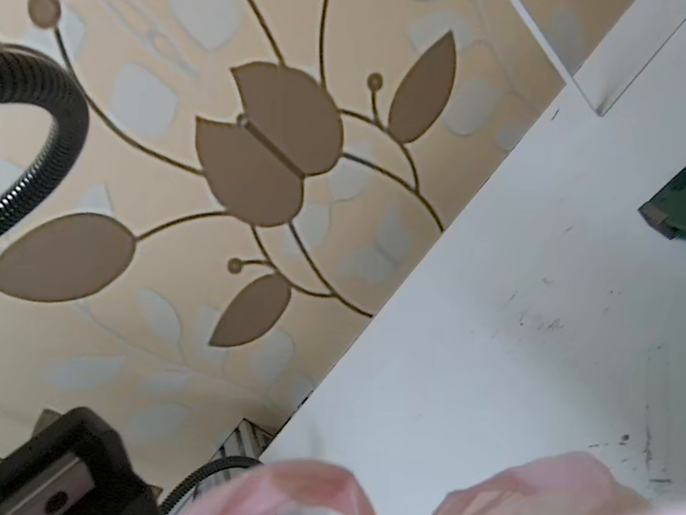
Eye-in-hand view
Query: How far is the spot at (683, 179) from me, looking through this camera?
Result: Maybe 0.423 metres.
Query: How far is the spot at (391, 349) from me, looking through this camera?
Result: Maybe 0.587 metres.
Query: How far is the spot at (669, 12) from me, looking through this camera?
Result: Maybe 0.580 metres.
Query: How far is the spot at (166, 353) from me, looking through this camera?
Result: Maybe 0.665 metres.
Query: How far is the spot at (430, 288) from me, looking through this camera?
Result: Maybe 0.596 metres.
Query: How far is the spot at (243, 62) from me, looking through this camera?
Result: Maybe 0.606 metres.
